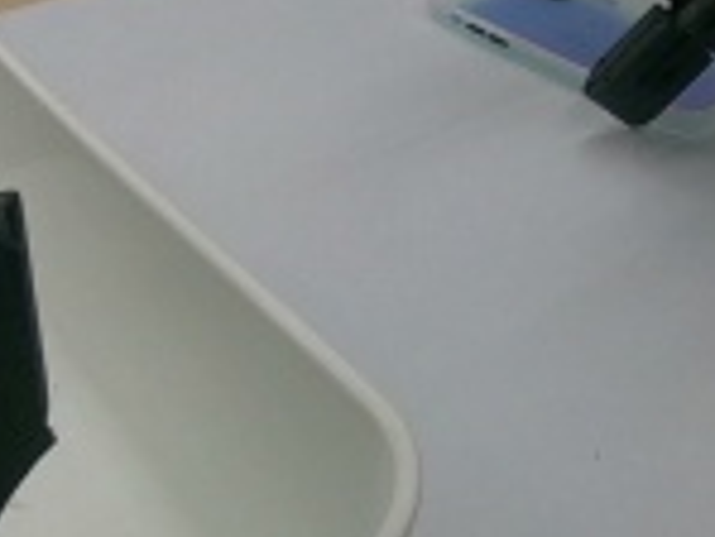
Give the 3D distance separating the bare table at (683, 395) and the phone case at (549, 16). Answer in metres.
0.220m

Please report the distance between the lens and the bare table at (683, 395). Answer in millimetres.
267mm

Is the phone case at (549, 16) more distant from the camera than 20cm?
yes

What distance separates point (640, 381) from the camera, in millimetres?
272mm

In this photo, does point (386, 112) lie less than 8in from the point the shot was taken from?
no

